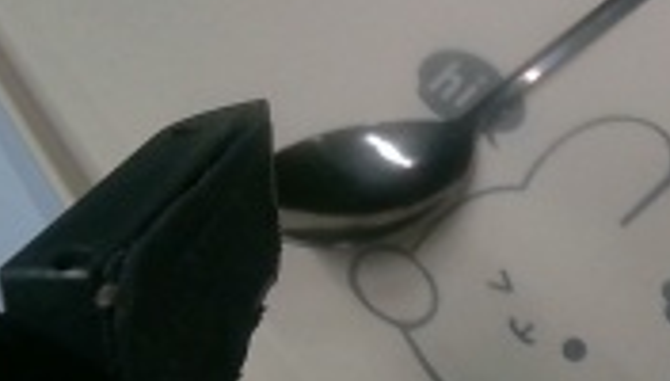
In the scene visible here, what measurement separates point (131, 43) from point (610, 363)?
0.155 metres

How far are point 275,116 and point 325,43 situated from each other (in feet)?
0.080

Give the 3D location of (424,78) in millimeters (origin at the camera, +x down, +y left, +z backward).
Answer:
(-27, -22, -198)

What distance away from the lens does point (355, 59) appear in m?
0.208

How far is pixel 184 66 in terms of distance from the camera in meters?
0.226

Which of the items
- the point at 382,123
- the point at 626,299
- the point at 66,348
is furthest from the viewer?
the point at 382,123

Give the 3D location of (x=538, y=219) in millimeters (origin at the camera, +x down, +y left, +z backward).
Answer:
(6, -42, -167)

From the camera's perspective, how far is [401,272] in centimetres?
17.1

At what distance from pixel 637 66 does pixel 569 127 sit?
0.075 ft

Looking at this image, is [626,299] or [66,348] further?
[626,299]

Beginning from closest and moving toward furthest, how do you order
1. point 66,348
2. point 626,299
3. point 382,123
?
1. point 66,348
2. point 626,299
3. point 382,123

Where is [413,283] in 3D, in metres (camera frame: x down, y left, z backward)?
(0.019, -0.016, -0.168)

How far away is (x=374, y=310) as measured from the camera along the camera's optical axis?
16.8cm

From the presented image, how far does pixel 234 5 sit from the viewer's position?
234 mm

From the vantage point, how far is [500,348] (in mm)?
155

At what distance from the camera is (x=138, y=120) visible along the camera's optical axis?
21.9 cm

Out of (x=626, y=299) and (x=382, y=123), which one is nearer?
(x=626, y=299)

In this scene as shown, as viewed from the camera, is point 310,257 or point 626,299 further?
point 310,257

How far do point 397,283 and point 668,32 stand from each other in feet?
0.282

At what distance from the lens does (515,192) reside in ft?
0.564

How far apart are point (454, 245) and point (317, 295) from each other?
29 millimetres

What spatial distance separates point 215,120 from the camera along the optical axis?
9.4 cm
